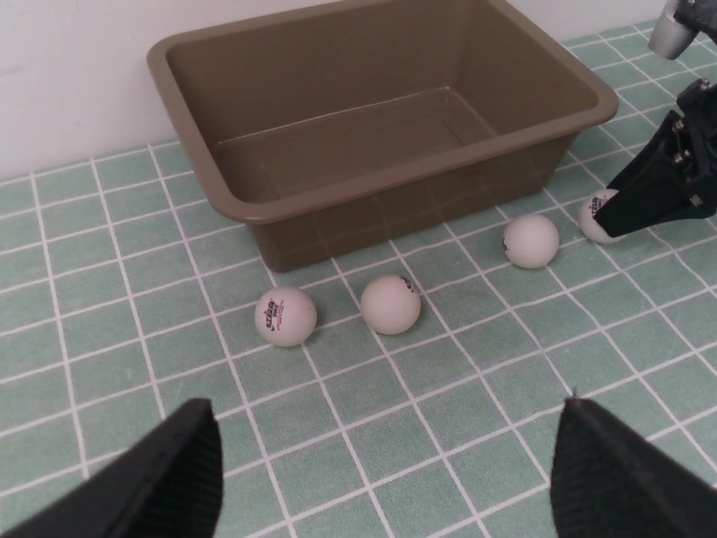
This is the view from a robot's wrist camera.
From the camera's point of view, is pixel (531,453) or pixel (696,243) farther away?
pixel (696,243)
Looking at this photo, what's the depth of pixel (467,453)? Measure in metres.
0.393 meters or so.
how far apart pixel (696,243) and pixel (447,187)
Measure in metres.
Around 0.207 meters.
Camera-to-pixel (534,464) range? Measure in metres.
Roughly 0.389 meters from the viewpoint.
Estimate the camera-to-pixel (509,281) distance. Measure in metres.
Roughly 0.488 meters.
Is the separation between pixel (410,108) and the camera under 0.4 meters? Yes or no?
no
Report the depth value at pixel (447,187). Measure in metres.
0.477 meters from the camera.
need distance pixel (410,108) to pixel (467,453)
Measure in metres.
Looks like 0.353 meters.
